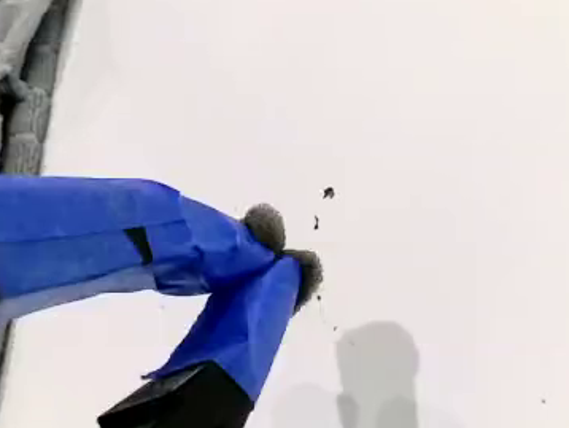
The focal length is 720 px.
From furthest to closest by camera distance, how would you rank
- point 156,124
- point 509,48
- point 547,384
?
1. point 156,124
2. point 509,48
3. point 547,384

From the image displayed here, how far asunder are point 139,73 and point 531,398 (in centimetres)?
20.9

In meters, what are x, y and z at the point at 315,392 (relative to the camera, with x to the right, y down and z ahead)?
(0.007, 0.042, 0.170)

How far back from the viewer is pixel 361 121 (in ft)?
0.631

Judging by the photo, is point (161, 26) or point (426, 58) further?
point (161, 26)

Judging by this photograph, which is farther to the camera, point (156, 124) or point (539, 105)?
point (156, 124)

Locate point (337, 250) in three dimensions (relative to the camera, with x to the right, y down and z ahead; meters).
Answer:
(0.013, 0.009, 0.181)

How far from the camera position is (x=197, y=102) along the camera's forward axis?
0.252 m

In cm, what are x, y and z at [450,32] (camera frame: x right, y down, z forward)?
(4.3, -4.7, 18.1)

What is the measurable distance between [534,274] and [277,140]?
96 mm

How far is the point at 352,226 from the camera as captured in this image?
18.1cm

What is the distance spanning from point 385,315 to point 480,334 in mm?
25

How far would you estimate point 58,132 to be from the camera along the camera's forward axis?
32.1cm

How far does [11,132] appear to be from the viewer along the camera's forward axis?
0.333 metres

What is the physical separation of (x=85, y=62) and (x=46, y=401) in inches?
6.14

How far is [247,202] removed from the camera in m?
0.213

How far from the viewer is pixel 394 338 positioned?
0.524ft

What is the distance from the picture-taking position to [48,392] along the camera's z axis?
0.245 metres

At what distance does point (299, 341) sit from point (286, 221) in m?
0.035

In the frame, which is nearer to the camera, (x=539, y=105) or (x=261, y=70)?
(x=539, y=105)

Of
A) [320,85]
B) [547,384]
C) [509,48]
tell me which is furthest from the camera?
[320,85]

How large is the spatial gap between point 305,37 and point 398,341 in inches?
4.23

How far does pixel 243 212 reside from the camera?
213mm
